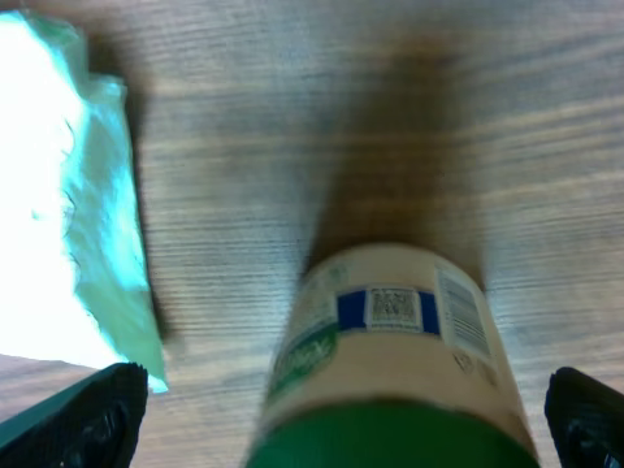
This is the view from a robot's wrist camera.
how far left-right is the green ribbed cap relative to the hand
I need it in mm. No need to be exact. right 6
